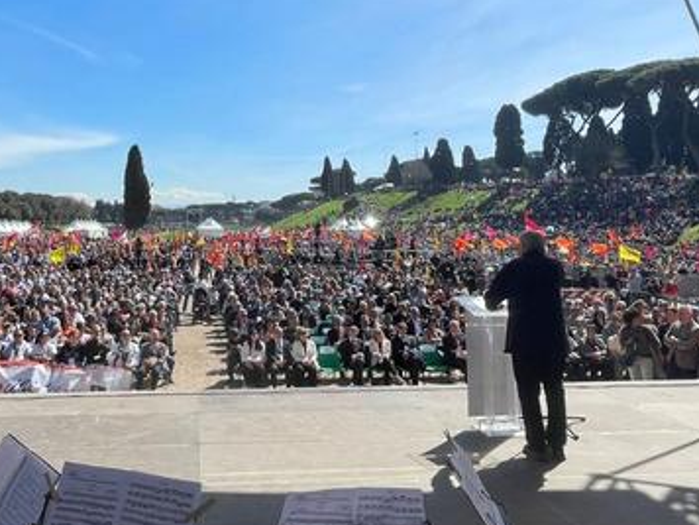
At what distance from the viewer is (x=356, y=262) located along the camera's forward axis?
31.4 m

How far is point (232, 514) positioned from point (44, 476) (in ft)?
7.08

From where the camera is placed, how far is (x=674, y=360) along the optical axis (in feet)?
36.2

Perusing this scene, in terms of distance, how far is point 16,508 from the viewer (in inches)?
88.0

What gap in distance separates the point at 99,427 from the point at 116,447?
0.63 meters

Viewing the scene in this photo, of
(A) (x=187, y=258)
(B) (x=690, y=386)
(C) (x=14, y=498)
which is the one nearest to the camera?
(C) (x=14, y=498)

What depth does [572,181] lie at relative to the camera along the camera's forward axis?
74.5m

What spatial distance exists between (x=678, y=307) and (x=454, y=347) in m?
3.46

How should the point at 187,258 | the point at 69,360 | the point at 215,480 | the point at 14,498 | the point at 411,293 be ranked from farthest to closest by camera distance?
the point at 187,258
the point at 411,293
the point at 69,360
the point at 215,480
the point at 14,498

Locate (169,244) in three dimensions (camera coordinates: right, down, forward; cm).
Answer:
(-1004, -99, 3714)

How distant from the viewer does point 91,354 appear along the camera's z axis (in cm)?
1242

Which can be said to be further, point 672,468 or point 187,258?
point 187,258

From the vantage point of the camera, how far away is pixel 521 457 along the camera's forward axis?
5819mm

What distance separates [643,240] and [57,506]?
43.5 m

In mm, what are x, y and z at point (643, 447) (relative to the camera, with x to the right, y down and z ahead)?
(2251, 1426, 6181)

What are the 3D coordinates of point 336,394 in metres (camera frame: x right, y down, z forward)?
(-0.20, 1.36, 7.61)

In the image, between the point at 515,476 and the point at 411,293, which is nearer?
the point at 515,476

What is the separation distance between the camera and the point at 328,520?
2.36 metres

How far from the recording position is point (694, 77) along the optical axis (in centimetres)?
7227

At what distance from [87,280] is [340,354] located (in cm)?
1351

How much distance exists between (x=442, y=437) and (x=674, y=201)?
183 feet

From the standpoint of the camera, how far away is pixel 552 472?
5.49 metres

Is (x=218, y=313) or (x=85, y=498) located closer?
(x=85, y=498)
